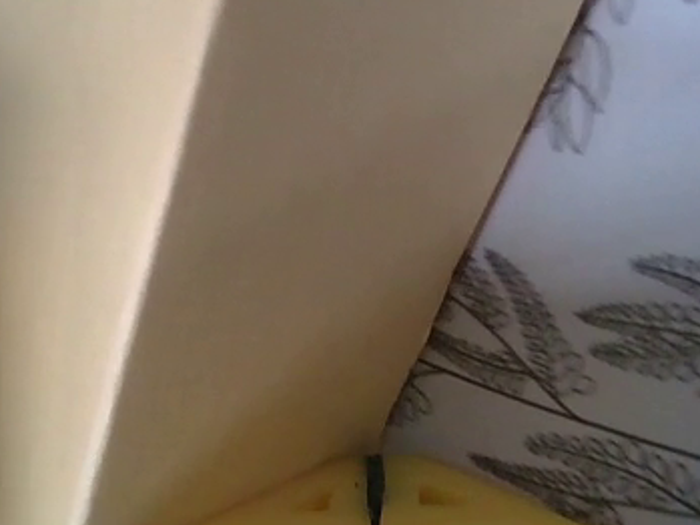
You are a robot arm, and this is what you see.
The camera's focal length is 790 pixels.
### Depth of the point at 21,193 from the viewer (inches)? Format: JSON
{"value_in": 2.6}

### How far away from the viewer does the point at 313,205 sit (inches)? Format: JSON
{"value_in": 2.5}

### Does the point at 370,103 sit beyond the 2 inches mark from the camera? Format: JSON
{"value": true}

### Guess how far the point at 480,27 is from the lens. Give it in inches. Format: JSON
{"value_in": 2.5}

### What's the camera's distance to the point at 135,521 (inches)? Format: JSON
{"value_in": 2.8}

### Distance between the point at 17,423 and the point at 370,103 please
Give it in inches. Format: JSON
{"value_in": 1.7}

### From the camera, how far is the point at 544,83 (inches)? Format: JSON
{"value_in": 3.0}

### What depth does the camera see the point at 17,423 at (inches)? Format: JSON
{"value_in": 2.9}

